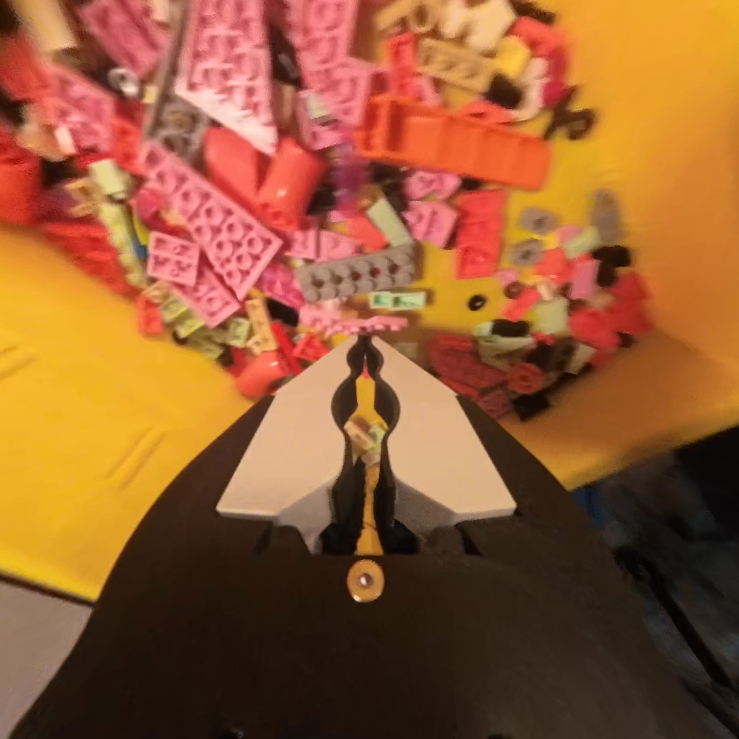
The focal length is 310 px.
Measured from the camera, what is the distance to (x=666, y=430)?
12.8 centimetres

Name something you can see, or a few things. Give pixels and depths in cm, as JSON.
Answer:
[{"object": "thin pink plate", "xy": [351, 325], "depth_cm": 14.6}]

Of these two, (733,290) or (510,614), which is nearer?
(510,614)

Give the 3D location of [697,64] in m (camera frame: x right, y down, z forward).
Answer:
(0.079, -0.074, 0.075)

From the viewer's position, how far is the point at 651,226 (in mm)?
117

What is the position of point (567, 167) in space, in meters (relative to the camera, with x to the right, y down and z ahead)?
(0.076, -0.078, 0.119)

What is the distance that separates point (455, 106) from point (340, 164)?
45mm

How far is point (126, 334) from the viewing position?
133mm

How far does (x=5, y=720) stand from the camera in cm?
144.9

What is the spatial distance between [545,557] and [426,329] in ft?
0.367

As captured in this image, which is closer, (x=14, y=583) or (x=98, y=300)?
(x=98, y=300)

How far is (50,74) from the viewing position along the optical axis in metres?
0.095

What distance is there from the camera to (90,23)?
91 mm

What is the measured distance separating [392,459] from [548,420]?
12.8 centimetres

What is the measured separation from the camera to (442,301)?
0.484 feet

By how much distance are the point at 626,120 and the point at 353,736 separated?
163mm

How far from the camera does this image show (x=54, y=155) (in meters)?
0.107

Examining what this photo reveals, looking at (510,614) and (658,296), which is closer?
(510,614)
